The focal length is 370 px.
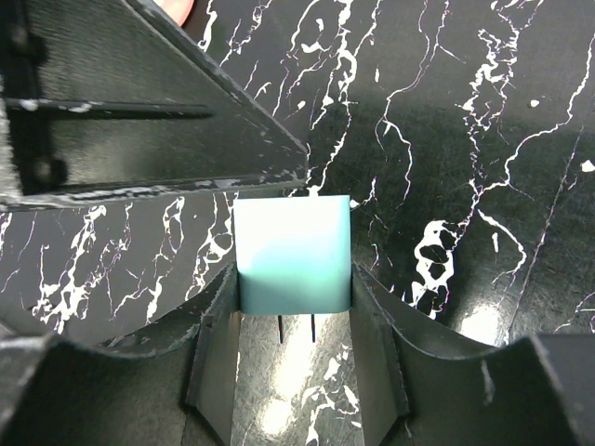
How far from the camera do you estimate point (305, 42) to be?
11.32 inches

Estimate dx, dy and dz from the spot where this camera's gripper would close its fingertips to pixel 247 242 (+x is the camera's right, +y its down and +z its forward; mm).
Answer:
(-17, -14, -24)

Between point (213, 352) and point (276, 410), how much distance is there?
0.180 m

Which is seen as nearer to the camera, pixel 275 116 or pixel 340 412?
pixel 340 412

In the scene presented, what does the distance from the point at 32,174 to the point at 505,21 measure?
0.275 m

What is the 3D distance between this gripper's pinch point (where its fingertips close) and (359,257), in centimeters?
10.2

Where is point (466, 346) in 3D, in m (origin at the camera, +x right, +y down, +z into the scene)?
(0.031, 0.023, 0.069)

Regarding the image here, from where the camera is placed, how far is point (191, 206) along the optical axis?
300 millimetres

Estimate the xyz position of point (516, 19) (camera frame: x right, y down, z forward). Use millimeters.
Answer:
(139, -134, 232)

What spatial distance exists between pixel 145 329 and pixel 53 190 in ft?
0.148

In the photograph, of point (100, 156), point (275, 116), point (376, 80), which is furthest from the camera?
point (275, 116)

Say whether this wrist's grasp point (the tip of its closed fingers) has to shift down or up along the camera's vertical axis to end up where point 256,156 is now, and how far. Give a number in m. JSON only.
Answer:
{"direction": "up", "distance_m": 0.041}

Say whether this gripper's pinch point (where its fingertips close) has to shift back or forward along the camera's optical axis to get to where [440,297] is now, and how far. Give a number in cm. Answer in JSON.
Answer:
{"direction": "forward", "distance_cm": 7.2}

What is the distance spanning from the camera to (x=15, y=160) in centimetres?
8.3

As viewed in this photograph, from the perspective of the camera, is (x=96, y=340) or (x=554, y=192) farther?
(x=96, y=340)

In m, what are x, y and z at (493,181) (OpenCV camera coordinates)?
(0.117, -0.028, 0.221)

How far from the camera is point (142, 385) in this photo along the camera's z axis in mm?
54

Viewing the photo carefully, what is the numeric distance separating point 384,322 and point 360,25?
0.840 feet

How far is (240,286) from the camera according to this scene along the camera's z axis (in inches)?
5.12

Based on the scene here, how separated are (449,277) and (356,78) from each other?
155mm

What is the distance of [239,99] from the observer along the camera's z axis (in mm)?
107

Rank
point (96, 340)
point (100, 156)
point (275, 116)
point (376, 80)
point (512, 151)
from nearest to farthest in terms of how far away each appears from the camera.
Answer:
point (100, 156), point (512, 151), point (376, 80), point (275, 116), point (96, 340)

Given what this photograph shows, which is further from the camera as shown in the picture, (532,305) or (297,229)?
(532,305)

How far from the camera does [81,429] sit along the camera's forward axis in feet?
0.149

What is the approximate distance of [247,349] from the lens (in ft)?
0.857

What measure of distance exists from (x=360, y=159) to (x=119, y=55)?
0.599 ft

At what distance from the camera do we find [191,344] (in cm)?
7.7
